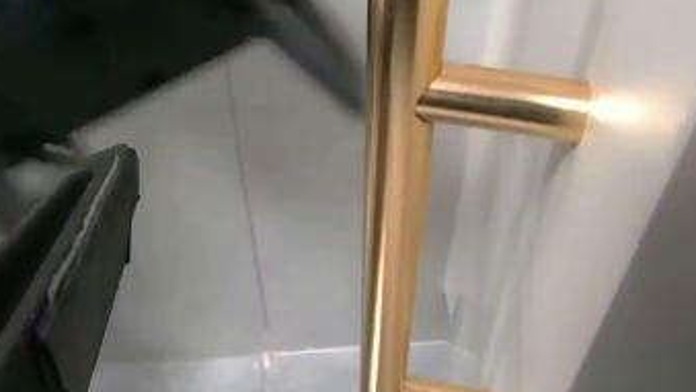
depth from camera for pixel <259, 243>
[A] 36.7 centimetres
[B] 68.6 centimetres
B
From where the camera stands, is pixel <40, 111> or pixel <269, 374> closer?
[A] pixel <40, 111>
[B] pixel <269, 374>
A
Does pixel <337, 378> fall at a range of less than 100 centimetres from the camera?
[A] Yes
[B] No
A
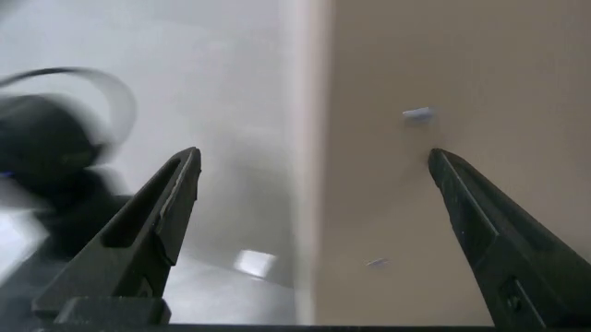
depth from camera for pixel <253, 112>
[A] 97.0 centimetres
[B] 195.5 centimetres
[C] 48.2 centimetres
C
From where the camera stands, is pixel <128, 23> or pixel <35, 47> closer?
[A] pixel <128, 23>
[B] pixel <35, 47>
A
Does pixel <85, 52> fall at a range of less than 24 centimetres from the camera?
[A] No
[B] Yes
A
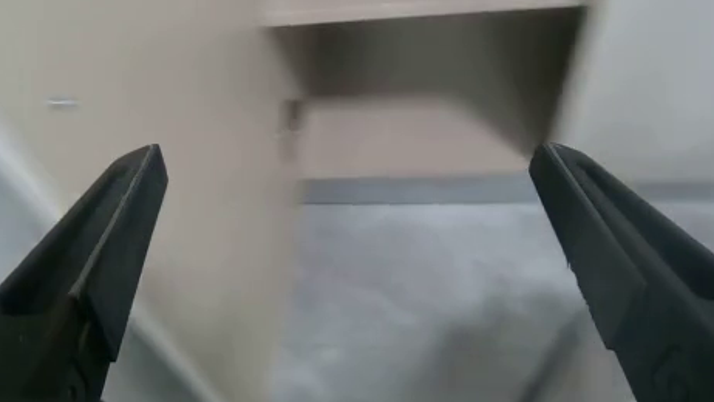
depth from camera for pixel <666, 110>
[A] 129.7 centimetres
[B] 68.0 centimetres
B
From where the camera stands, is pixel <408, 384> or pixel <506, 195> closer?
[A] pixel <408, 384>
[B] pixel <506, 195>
A
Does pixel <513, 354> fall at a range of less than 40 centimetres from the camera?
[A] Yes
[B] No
B
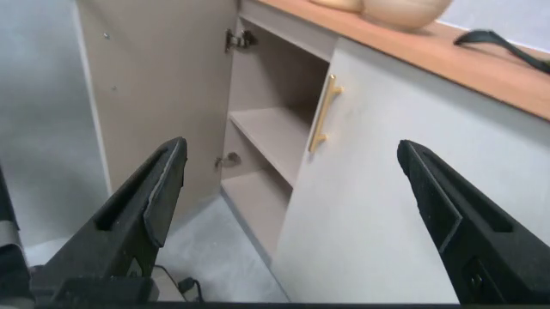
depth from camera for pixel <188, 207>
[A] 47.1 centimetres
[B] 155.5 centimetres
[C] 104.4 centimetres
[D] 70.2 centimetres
C
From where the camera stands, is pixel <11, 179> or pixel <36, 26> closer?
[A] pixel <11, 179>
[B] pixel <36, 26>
B
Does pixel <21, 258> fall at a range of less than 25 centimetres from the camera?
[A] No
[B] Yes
A
